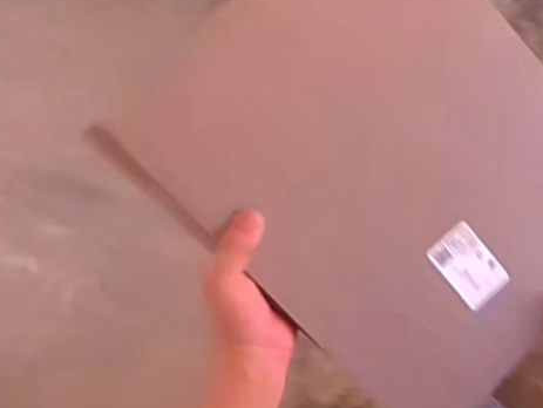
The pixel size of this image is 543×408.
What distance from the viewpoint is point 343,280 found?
56.3 cm

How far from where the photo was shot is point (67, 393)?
1.94m

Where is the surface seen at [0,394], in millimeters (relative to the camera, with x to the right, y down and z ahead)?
(-708, 507, 1993)

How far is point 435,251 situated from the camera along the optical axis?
520 millimetres

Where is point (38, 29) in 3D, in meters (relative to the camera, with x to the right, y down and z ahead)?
(-0.635, -0.488, 2.000)

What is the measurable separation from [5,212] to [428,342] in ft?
5.49

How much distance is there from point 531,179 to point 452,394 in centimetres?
18.1

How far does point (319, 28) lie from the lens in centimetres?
53.9

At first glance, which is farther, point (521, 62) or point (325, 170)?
point (325, 170)

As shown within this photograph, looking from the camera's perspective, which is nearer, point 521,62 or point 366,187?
point 521,62

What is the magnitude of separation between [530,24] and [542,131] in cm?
150.3

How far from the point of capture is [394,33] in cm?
51.6

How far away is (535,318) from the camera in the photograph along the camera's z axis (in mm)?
534

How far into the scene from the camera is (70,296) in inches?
76.09

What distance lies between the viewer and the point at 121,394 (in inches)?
74.94

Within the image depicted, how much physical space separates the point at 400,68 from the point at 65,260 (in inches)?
62.04

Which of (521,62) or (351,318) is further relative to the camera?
(351,318)

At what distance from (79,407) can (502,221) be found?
5.397 ft

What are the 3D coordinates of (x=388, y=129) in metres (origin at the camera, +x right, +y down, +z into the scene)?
(0.095, -0.060, 0.537)

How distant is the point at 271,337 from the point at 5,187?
1634 millimetres

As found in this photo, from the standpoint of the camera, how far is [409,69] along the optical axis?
20.37 inches
